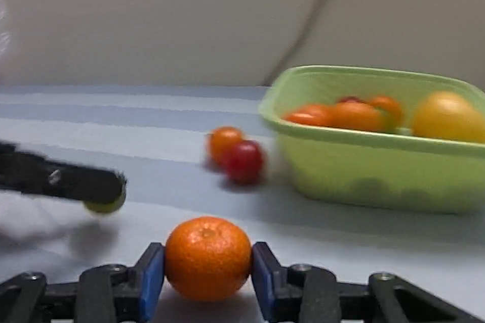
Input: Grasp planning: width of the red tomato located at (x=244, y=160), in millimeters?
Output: 25 millimeters
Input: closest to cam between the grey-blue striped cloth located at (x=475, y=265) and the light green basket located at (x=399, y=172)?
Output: the grey-blue striped cloth
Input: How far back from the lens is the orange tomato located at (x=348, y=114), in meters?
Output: 0.213 meters
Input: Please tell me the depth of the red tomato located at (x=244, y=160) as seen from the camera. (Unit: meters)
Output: 0.229 meters
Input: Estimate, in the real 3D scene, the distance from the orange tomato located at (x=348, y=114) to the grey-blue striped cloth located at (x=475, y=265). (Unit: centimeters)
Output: 11.5 centimeters
